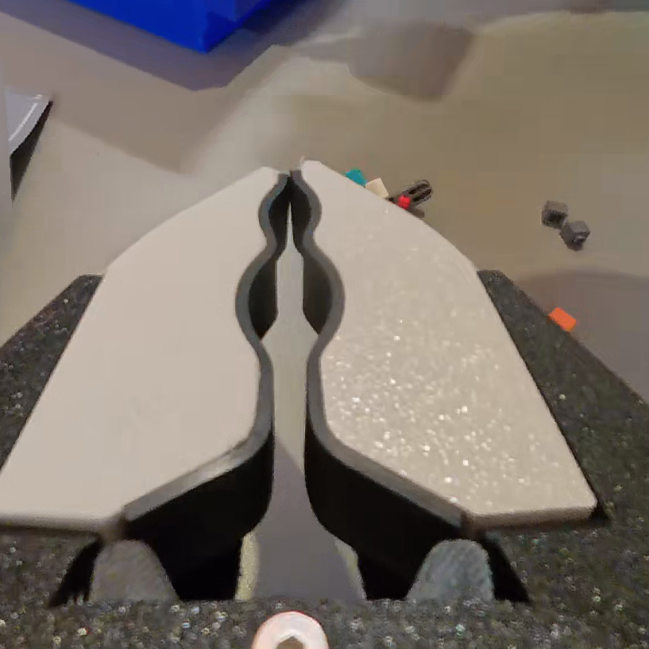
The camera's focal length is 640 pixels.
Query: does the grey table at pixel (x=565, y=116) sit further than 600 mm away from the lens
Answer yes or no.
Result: no
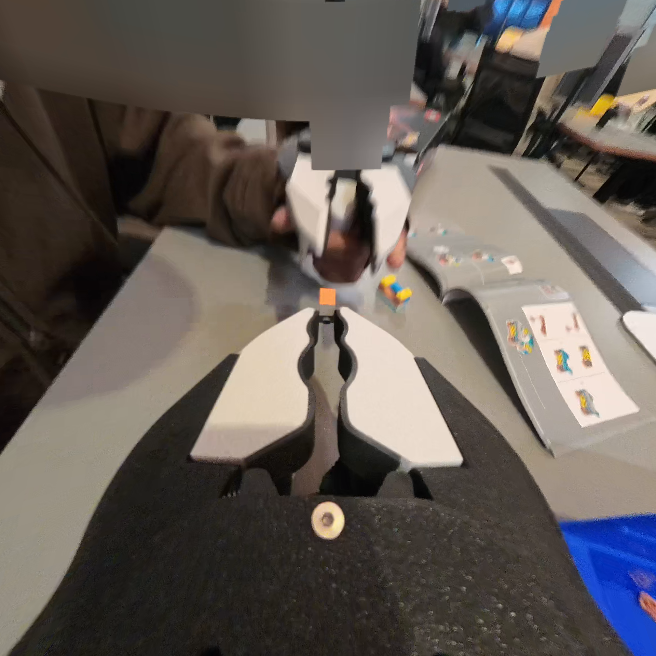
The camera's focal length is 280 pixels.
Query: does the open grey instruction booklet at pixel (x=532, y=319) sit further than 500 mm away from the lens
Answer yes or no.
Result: no
